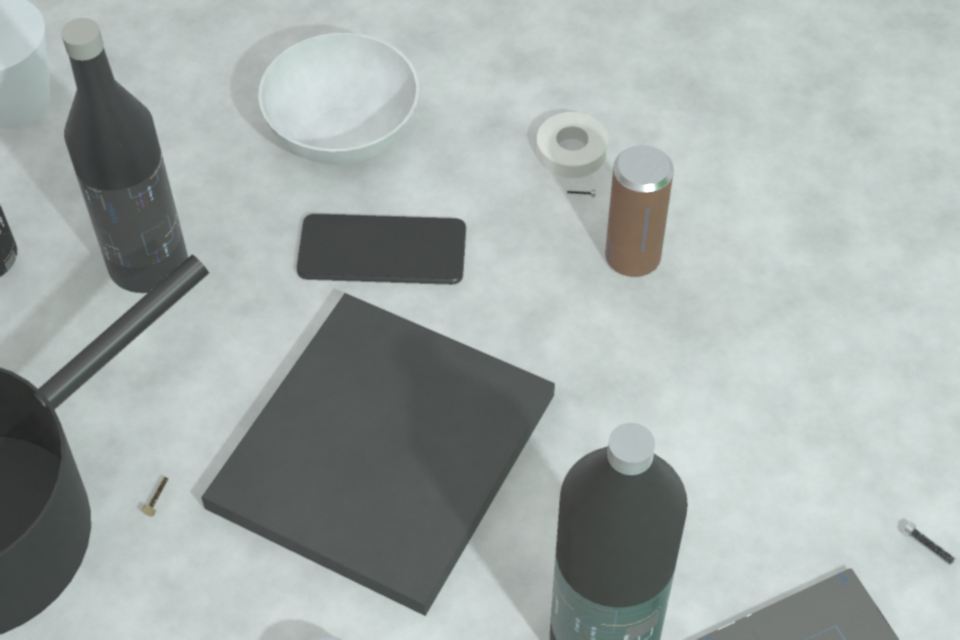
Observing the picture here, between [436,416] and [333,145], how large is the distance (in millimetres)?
343

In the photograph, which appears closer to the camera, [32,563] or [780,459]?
[32,563]

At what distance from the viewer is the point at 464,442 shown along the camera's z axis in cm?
136.8

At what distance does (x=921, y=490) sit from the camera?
1.364m

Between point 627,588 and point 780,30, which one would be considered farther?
point 780,30

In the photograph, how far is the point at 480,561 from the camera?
132.8 cm

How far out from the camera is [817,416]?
1406mm

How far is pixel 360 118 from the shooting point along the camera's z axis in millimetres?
1604

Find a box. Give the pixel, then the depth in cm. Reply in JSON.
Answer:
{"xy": [381, 451], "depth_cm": 136.3}

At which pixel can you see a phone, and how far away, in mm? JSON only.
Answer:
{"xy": [382, 249], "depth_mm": 1504}

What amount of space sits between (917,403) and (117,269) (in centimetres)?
73.1

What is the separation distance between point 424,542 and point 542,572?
101 mm

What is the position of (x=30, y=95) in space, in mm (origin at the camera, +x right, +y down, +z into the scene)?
(-443, -221, 1575)

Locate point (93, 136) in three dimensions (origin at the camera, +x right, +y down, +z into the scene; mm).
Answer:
(-320, -152, 1322)

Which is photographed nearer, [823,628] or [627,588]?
[627,588]

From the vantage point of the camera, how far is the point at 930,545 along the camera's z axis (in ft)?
4.344

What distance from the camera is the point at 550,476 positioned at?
4.506 ft

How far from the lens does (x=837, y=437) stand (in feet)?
4.574

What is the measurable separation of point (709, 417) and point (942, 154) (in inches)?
15.58
